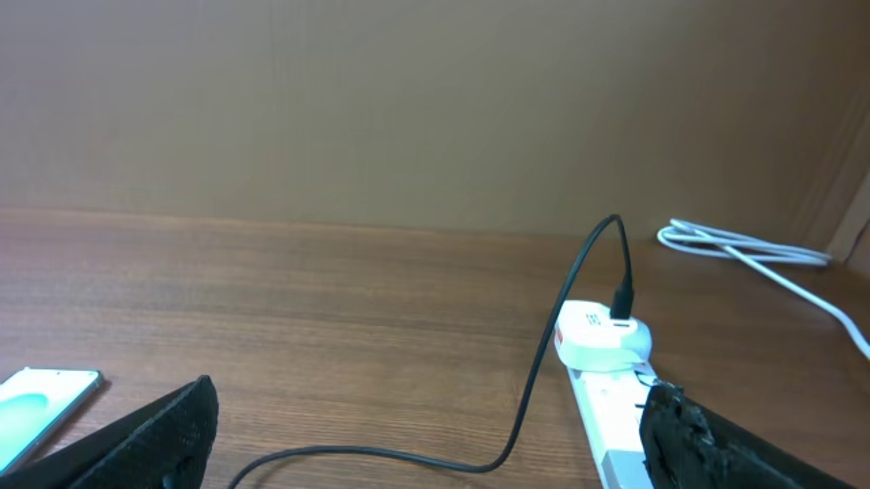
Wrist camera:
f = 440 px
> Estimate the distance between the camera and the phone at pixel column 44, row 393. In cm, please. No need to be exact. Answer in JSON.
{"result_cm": 32}
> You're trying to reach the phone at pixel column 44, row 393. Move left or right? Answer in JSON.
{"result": "left"}
